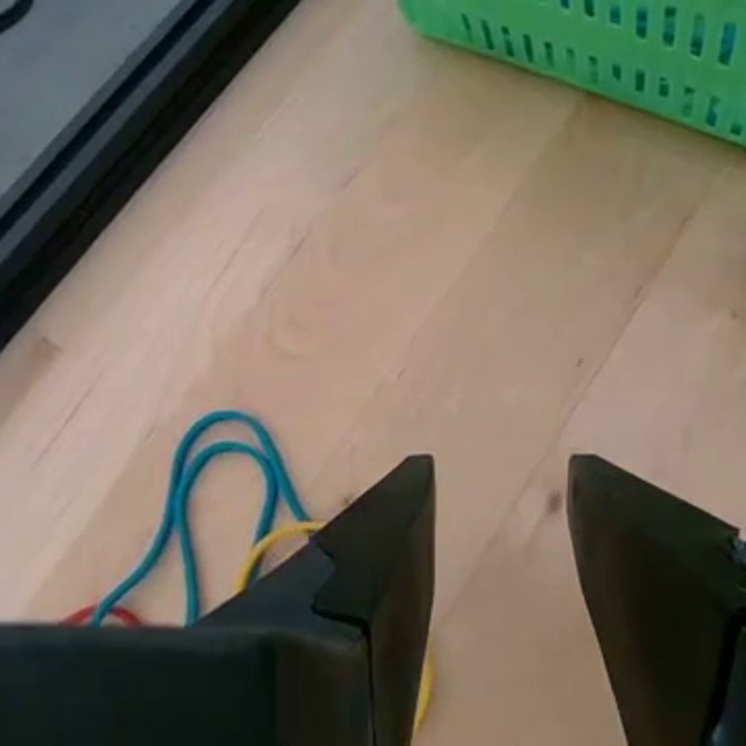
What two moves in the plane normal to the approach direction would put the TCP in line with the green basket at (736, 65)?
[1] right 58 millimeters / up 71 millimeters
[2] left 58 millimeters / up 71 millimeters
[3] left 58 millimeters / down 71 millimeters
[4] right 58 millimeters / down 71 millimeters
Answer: 1
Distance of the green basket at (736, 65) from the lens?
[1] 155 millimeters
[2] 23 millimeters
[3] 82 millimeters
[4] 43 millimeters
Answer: 1
